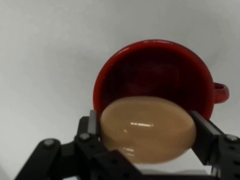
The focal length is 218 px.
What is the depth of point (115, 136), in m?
0.138
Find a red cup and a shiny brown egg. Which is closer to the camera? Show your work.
Red cup: at (154, 71), depth ~ 21.9 cm
Shiny brown egg: at (148, 132), depth ~ 13.7 cm
Depths: 13.7 < 21.9
Closer: shiny brown egg
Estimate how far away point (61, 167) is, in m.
0.111
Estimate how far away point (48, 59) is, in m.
0.259
